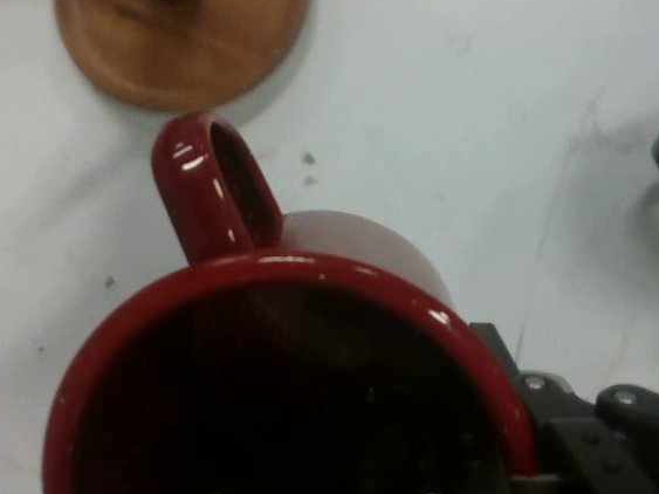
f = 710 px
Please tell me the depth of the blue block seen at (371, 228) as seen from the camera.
I don't see a blue block.

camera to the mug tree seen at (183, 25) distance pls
Depth: 38.4cm.

